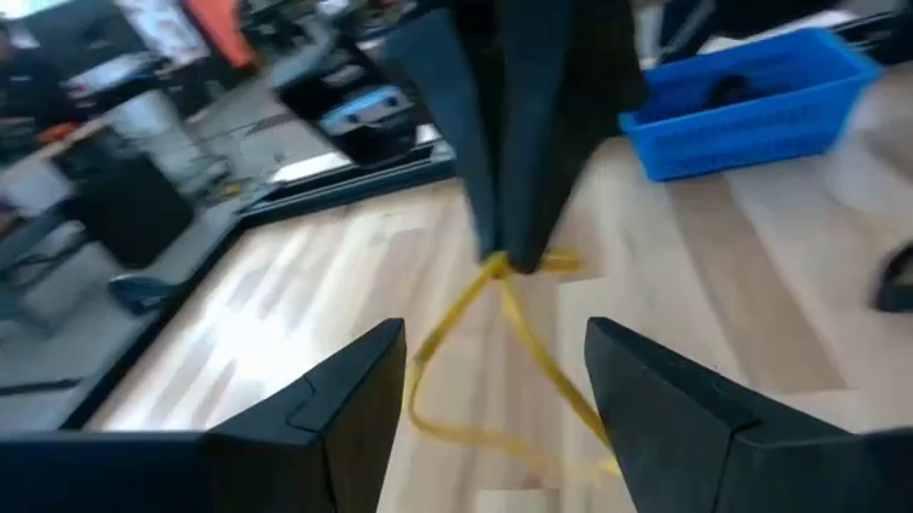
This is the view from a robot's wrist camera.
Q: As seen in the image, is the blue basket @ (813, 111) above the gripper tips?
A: Yes.
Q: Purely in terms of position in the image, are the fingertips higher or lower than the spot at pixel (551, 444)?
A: Higher.
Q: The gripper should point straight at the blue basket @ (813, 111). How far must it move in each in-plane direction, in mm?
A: Right 228 millimetres and up 45 millimetres.
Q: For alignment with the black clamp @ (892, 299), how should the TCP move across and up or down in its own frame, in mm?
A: Right 201 millimetres and down 39 millimetres.
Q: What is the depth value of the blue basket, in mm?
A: Roughly 308 millimetres.
